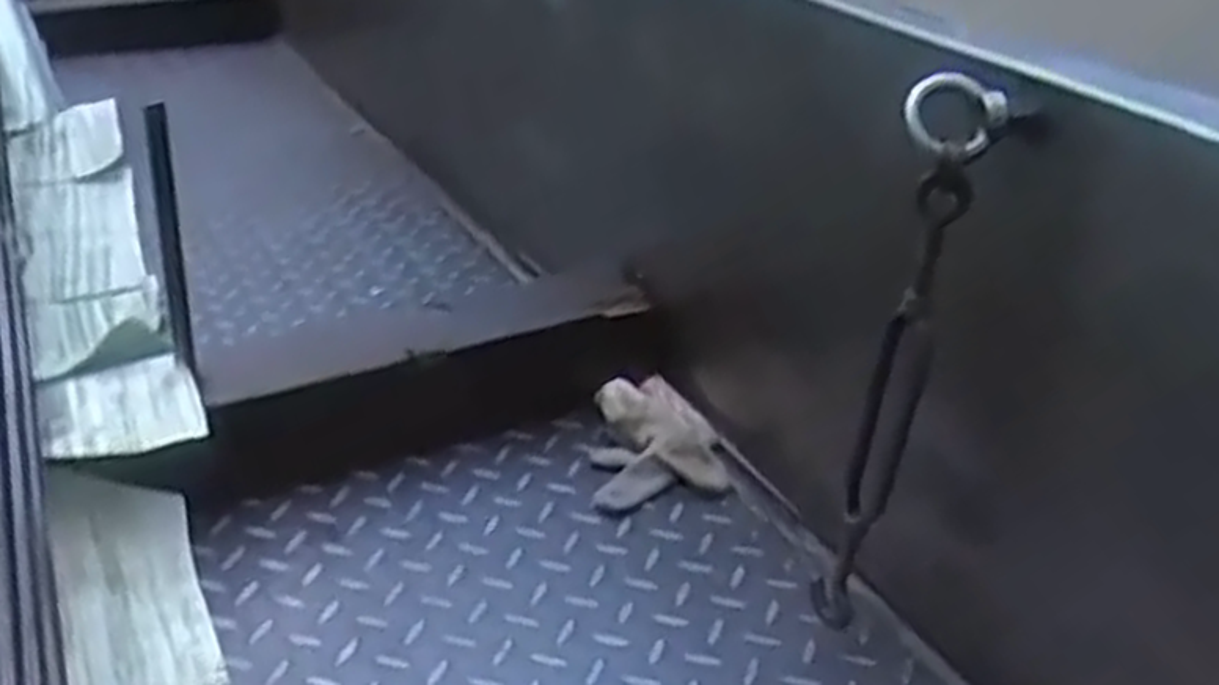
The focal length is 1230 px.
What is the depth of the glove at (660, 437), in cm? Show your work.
Edge pixels: (589, 459), (720, 460)
Physical size ≈ 10.6 cm
Size in the image = sqrt((720 - 589)^2 + (460 - 459)^2) = 131 px
Distance from the camera = focal length * physical size / size in the image = 1230 * 10.6 / 131 = 99.5 cm
